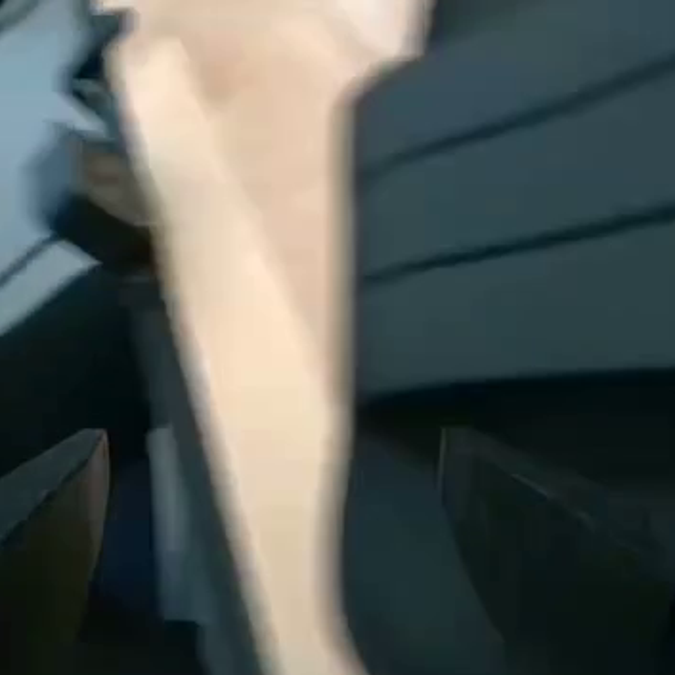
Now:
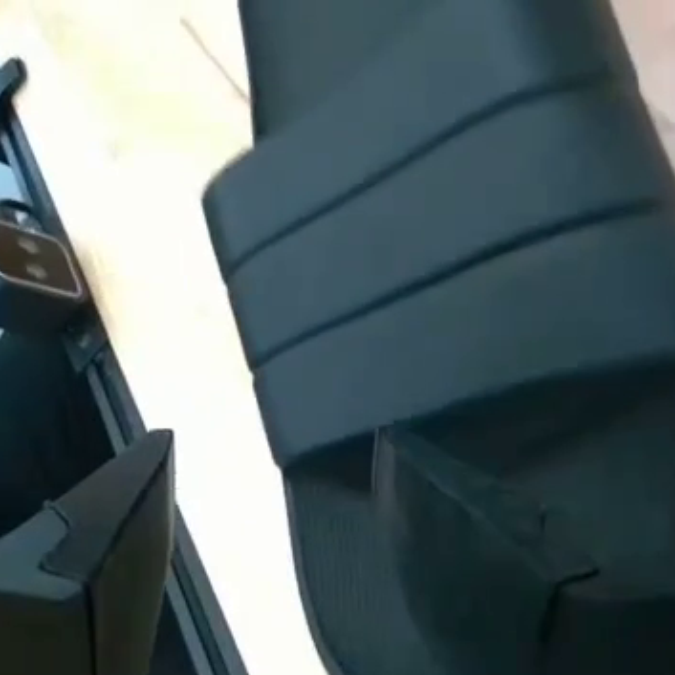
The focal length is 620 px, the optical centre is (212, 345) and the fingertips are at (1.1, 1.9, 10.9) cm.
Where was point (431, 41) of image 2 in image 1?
out of view
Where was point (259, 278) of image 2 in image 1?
[393, 192]
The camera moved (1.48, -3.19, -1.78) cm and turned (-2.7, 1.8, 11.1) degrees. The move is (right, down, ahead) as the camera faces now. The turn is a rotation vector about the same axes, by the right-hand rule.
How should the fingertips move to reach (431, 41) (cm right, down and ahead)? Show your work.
Match in image 1: out of view, so can't triangulate
Depth: about 12.4 cm
Right of the camera = (x - centre x) * depth / focal length = (431 - 212) * 12.4 / 620 = 4.4 cm
Down from the camera = (y - centre y) * depth / focal length = (41 - 345) * 12.4 / 620 = -6.1 cm
Offset = (right, down, depth) - fingertips = (4.4, -6.1, 12.4) - (1.1, 1.9, 10.9) = (3.3, -8.0, 1.5) cm
Would closing now pinch that exact spot? no
